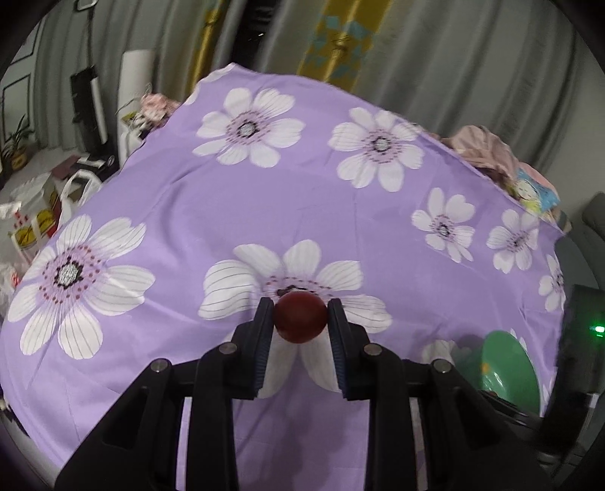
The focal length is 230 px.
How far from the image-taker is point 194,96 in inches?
18.29

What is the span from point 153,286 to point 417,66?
3.701ft

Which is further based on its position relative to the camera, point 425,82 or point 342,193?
point 425,82

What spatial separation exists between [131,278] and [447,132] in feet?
3.953

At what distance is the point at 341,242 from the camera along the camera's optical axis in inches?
15.24

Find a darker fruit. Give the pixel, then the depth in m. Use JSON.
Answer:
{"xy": [300, 317], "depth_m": 0.110}

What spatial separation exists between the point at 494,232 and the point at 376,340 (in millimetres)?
613

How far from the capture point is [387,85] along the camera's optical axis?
0.751 meters

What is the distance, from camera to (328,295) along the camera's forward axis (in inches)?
10.94

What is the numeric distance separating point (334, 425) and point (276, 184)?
16.55 inches

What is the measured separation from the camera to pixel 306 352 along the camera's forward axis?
239mm

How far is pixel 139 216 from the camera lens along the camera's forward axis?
0.280 meters

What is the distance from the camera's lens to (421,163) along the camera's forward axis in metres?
0.522

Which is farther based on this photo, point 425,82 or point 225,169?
point 425,82

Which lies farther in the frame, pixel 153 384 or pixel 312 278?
pixel 312 278

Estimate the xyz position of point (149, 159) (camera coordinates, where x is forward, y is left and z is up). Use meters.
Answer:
(0.392, 0.331, 0.189)

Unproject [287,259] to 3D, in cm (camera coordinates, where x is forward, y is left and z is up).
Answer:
(32.4, 2.2, -1.7)

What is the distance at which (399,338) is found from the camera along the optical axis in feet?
0.878
